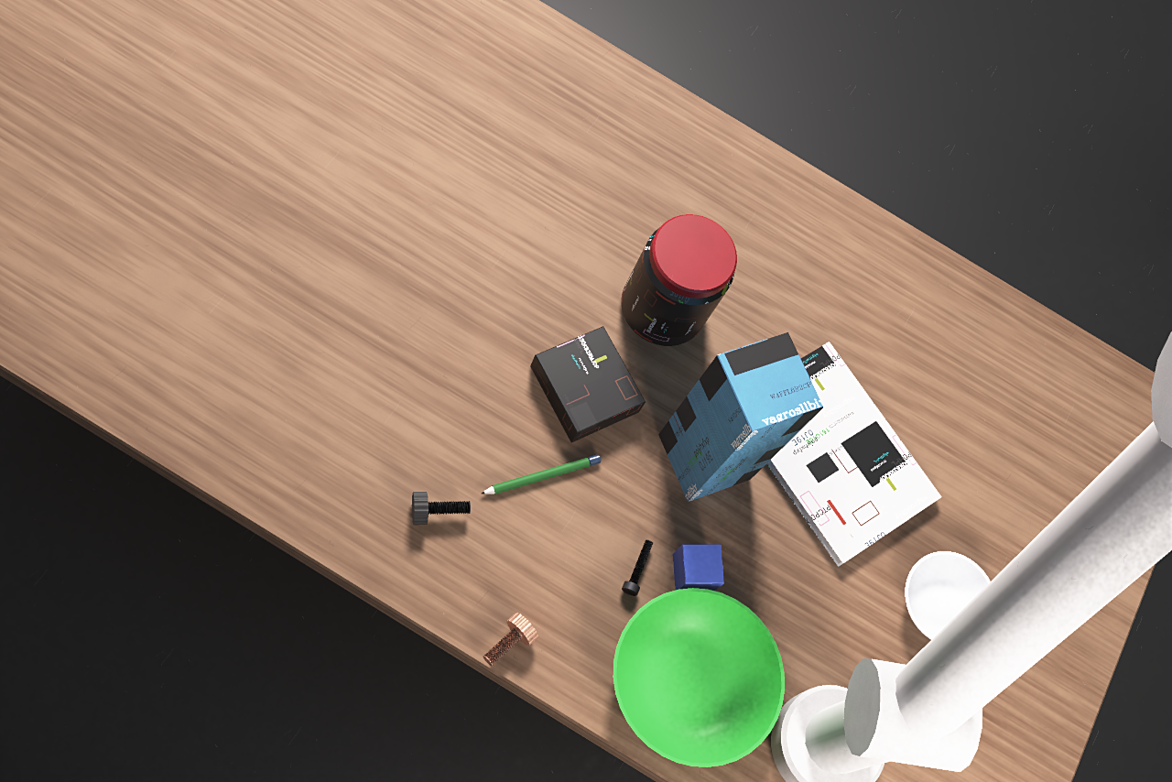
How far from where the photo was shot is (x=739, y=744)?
3.831ft

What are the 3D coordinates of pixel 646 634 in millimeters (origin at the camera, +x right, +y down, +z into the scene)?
(53, 212, 1198)

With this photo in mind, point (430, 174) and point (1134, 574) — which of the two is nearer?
point (1134, 574)

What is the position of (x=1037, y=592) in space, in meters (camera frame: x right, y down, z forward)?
(0.273, 0.122, 0.829)

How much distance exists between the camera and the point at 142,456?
118.5 cm

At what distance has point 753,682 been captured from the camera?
3.943 feet

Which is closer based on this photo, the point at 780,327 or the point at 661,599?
the point at 661,599

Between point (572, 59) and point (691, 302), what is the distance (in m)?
0.343

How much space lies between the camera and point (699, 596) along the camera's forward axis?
120.3 centimetres

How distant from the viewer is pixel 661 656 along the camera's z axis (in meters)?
1.204

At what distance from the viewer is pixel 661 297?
4.033 feet

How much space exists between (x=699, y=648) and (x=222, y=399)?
47.6cm

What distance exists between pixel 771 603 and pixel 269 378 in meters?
0.496

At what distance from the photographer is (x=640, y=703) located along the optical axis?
117.8 cm

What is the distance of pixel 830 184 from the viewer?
4.667ft

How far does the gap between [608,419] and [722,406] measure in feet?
0.518

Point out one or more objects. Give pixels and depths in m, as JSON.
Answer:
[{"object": "jar", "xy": [678, 279], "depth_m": 1.209}, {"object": "bolt", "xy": [439, 507], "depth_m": 1.197}]

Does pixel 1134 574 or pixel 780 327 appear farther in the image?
pixel 780 327
